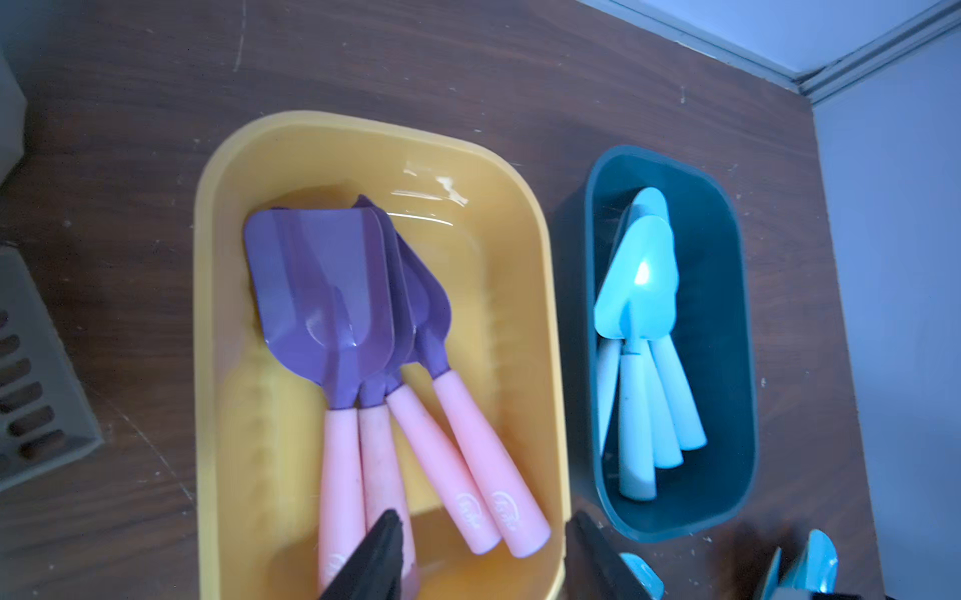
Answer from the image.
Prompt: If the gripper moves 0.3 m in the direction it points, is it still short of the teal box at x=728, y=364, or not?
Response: no

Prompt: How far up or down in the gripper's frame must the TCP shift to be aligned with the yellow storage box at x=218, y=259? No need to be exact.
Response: 4 cm up

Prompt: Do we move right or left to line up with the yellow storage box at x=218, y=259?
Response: left

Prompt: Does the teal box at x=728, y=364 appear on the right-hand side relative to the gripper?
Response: yes

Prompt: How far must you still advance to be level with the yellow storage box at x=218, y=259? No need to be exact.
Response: approximately 7 cm

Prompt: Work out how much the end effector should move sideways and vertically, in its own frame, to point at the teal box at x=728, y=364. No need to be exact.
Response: 22 cm right and 8 cm down

